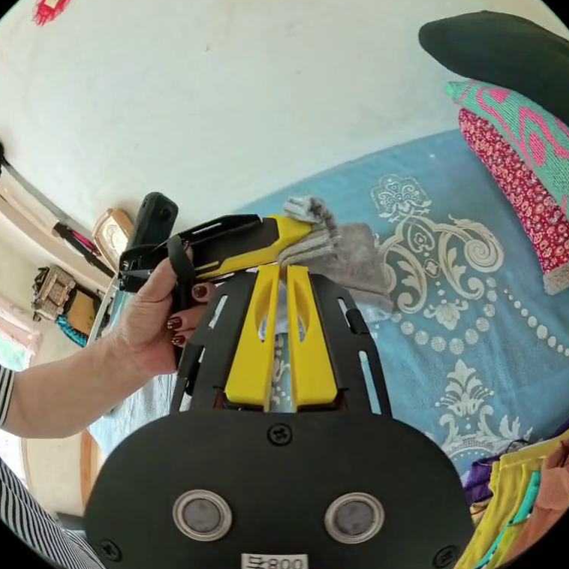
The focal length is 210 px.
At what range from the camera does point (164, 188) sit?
32.01 inches

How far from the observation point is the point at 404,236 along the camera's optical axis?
431 millimetres

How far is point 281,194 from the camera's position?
2.481ft

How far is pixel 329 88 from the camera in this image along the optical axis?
1.454 ft

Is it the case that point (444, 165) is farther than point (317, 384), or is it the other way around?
point (444, 165)

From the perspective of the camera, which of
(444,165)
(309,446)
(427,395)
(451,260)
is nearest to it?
(309,446)

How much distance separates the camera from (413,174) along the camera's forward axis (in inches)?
19.16

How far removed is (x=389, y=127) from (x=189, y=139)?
710 millimetres

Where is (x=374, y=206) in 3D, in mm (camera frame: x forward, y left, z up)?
(511, -244, 206)

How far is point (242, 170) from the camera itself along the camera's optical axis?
28.87 inches

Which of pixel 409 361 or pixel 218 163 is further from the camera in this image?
pixel 218 163

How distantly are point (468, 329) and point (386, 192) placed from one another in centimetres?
40.6

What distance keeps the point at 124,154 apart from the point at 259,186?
0.637 meters

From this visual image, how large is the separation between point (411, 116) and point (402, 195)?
12.35 inches

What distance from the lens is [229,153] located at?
2.199 feet

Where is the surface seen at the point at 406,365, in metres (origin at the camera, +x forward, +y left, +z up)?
(0.321, -0.214, -0.144)

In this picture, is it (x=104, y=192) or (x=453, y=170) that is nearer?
(x=453, y=170)

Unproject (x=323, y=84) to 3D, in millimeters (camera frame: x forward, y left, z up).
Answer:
(433, -115, 575)

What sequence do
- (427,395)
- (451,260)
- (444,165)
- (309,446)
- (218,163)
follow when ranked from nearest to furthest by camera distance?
(309,446) < (427,395) < (451,260) < (444,165) < (218,163)

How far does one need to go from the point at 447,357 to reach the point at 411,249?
23.6 cm

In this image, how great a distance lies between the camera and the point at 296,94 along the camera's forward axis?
47.3 cm

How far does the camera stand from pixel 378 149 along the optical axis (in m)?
0.597

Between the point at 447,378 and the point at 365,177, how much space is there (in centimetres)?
57.8
